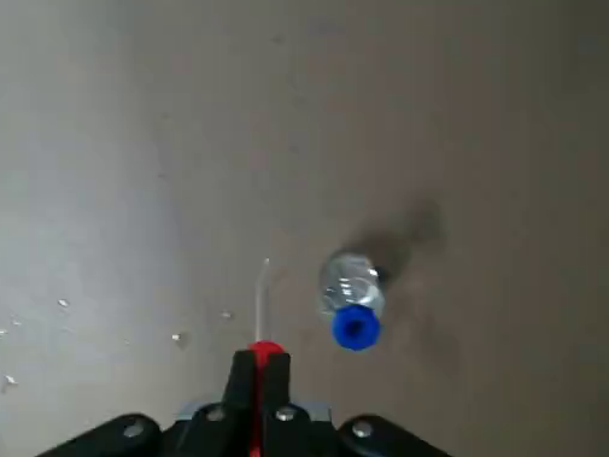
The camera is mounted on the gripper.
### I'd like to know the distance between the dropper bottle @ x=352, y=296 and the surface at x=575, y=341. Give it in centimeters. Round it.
~27 cm

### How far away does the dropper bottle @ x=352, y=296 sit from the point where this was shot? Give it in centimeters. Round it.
~38 cm

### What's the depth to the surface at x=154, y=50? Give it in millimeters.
~401 mm

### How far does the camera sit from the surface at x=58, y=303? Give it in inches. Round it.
~18 in

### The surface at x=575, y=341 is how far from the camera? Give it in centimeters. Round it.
~48 cm

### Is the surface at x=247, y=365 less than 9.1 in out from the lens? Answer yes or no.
Yes

